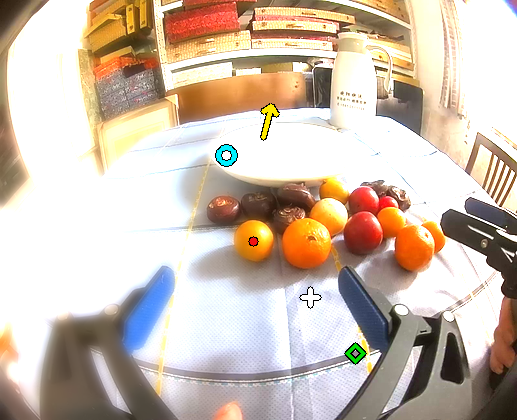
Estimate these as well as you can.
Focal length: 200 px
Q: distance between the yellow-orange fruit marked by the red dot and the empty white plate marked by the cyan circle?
About 214mm
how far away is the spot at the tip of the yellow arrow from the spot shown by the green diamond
About 1276mm
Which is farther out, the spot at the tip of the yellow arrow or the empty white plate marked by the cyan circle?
The spot at the tip of the yellow arrow
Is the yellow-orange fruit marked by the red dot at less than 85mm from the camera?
No
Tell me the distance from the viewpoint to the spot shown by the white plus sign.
About 151mm
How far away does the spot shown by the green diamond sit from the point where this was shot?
About 106mm
